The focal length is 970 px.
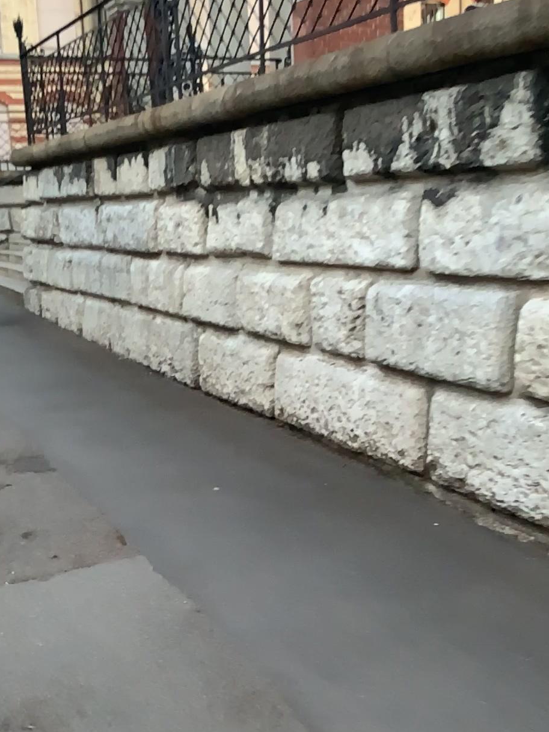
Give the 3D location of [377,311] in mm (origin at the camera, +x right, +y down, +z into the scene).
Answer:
(491, -260, 4628)

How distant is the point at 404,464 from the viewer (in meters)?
4.48

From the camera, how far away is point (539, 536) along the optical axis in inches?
147

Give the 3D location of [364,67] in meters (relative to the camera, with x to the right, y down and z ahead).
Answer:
(0.42, -1.38, 4.53)

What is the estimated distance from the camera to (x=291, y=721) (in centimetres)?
258

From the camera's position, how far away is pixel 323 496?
438 centimetres

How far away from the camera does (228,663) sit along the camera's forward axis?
291 cm

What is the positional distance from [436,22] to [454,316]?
1.20m

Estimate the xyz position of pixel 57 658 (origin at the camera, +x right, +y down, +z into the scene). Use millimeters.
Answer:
(-669, 902, 2946)

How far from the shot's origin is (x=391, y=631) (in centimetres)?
308

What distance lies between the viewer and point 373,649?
117 inches

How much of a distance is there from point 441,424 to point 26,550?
1.83 m

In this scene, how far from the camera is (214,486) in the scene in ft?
14.9

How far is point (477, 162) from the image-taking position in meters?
3.99
